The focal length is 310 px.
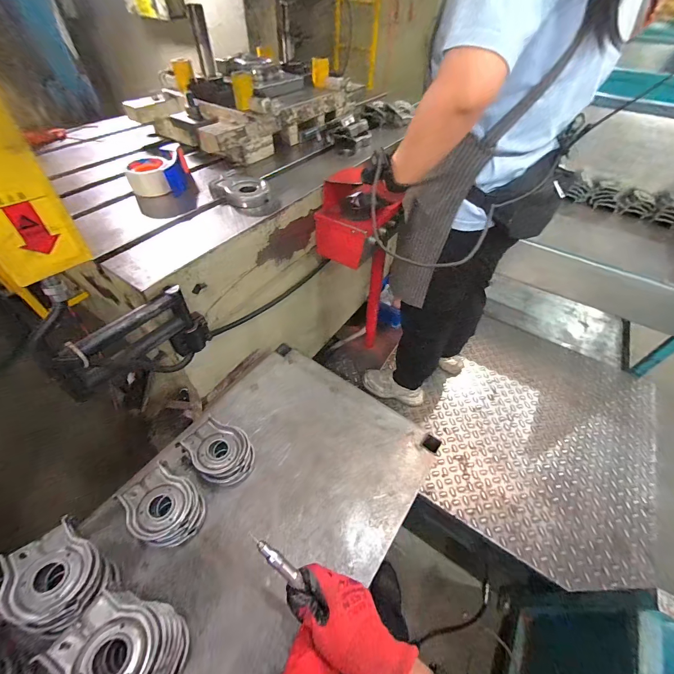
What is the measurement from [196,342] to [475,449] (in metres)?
1.053

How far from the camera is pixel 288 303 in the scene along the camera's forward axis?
3.468 feet

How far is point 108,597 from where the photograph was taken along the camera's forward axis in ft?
1.480

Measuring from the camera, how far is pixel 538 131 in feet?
1.892

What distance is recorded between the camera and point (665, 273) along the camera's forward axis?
1223mm

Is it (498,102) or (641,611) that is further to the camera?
(641,611)

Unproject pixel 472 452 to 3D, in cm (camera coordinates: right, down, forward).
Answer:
(50.3, 42.8, 116.2)

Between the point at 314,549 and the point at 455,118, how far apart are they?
76.6cm

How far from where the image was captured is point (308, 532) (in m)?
0.611

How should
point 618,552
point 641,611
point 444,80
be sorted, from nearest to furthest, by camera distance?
point 444,80
point 641,611
point 618,552

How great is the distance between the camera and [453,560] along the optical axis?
3.976 feet

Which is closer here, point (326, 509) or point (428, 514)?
point (326, 509)

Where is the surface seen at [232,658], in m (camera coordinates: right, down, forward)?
(-0.166, 0.508, 0.494)

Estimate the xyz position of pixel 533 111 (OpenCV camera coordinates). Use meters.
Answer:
(0.344, -0.394, 0.546)

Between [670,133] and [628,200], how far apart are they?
290mm

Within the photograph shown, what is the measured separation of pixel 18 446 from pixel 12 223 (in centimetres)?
53.5

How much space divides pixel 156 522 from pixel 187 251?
0.505 m

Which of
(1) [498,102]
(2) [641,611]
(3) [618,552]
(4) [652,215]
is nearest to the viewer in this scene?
(1) [498,102]

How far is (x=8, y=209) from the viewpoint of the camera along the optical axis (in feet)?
0.894

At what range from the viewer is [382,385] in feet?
4.180

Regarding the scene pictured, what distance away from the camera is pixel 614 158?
1.542m

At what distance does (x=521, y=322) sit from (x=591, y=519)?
1.098 meters

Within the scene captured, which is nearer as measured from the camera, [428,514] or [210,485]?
[210,485]
